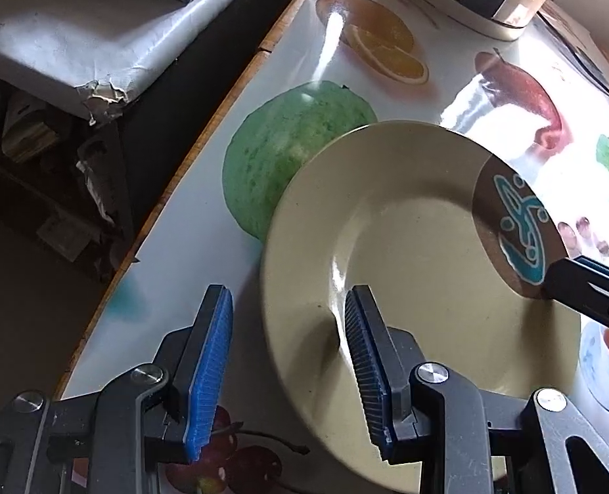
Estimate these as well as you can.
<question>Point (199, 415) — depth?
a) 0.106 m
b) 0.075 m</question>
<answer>b</answer>
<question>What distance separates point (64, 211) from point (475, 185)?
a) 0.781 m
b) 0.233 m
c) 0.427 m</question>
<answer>c</answer>
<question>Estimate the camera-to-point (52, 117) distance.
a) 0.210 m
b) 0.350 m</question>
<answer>b</answer>
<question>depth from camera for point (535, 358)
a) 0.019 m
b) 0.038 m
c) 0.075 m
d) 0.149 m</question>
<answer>d</answer>
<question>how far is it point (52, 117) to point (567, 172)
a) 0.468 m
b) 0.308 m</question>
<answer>a</answer>
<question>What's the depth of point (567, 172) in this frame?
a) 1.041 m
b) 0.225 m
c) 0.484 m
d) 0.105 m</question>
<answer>b</answer>
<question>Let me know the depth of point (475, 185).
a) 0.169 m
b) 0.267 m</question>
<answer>a</answer>
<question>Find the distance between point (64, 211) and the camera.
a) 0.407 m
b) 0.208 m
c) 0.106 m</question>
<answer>a</answer>
